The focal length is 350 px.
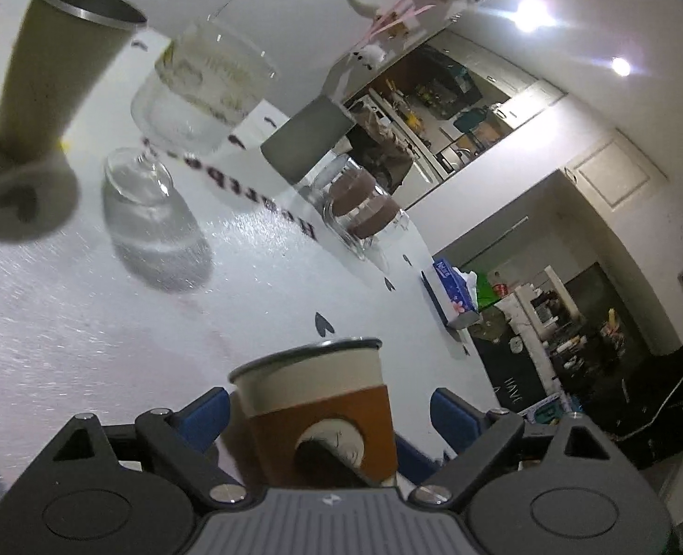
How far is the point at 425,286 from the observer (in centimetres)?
64.9

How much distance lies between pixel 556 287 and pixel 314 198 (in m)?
1.582

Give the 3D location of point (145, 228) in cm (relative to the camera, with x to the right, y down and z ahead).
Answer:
(-12.7, -3.5, 20.1)

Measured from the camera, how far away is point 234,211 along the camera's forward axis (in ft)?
0.974

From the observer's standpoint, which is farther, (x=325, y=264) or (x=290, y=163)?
(x=290, y=163)

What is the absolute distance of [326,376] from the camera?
0.455 ft

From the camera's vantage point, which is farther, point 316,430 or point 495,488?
point 316,430

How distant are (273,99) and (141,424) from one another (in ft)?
4.173

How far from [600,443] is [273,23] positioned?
1252mm

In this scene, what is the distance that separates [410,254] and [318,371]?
577 mm

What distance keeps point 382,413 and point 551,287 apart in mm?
1826

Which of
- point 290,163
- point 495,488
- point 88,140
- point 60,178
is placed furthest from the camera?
point 290,163

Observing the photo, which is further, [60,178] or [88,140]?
[88,140]

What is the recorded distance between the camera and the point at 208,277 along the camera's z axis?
22.4 centimetres

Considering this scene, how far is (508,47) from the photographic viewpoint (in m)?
1.947

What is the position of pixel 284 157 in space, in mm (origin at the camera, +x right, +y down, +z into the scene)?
(-71, -155, 422)

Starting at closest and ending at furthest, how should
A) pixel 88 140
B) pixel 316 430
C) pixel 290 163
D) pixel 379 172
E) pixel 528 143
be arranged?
pixel 316 430 → pixel 88 140 → pixel 290 163 → pixel 379 172 → pixel 528 143

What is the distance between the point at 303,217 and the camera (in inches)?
15.89

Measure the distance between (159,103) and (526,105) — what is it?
7.906ft

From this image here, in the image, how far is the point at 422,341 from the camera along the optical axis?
1.532 ft

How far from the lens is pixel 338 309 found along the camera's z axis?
33.6 centimetres

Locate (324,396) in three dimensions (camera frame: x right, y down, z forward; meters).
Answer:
(-0.007, 0.048, 0.136)

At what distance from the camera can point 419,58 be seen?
2949 millimetres
